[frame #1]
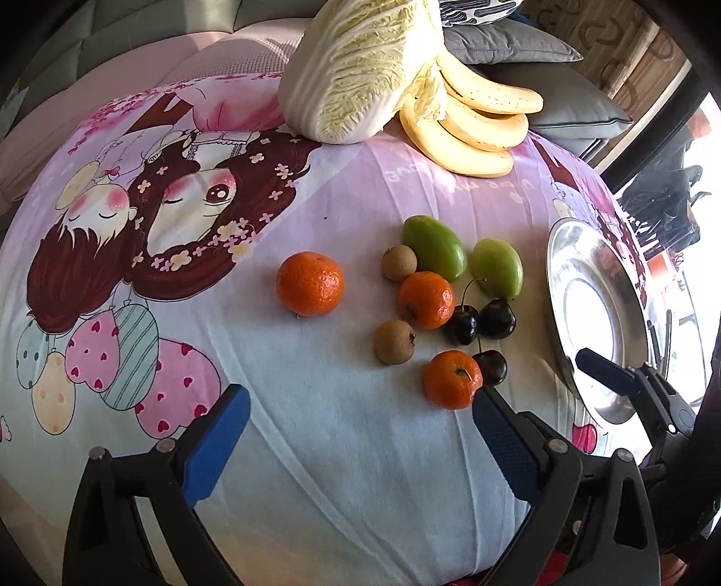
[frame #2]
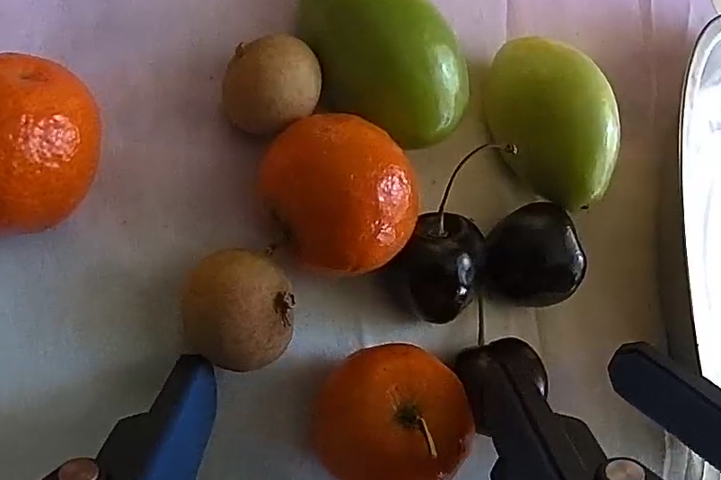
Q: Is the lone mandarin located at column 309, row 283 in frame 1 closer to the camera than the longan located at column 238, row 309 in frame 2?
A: No
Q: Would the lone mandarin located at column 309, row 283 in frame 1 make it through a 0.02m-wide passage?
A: No
